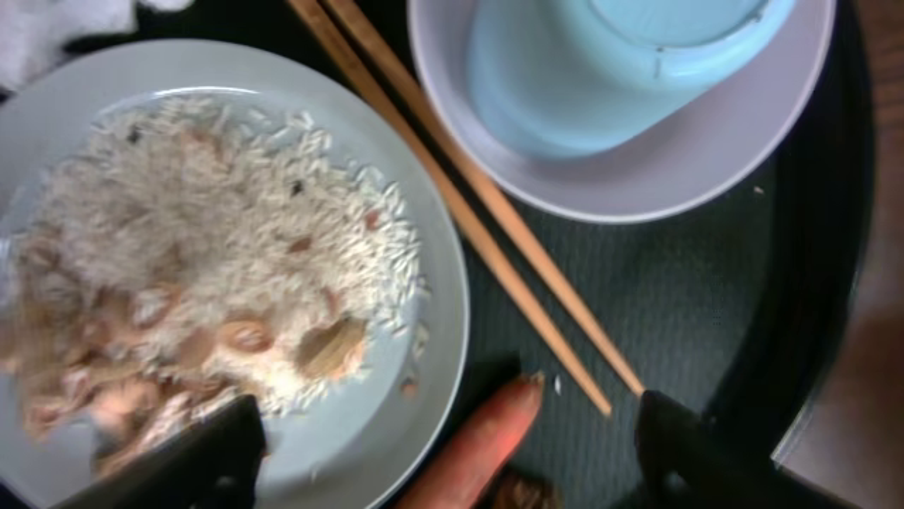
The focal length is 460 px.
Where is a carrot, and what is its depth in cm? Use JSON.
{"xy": [454, 481], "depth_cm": 17.7}
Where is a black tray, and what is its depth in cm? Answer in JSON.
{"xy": [716, 284], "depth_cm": 19.1}
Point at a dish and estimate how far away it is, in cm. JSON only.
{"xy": [644, 181], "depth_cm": 14.6}
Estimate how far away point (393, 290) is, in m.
0.180
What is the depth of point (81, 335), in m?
0.159
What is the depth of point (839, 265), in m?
0.183
